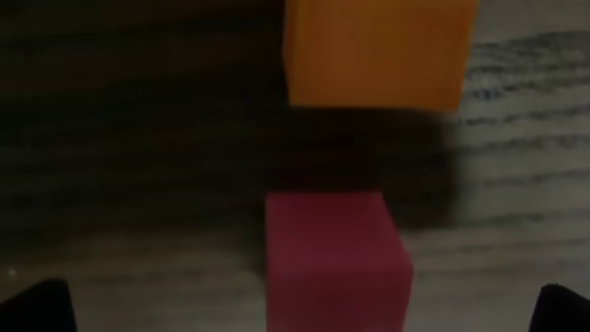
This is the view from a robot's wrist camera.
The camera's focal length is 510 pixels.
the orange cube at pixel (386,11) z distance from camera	6.9 cm
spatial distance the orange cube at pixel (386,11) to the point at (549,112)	5.7 cm
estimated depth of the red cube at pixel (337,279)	8.9 cm
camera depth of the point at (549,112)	10.7 cm
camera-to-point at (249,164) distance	10.7 cm
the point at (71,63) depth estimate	9.4 cm
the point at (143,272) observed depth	11.8 cm
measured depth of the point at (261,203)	11.2 cm
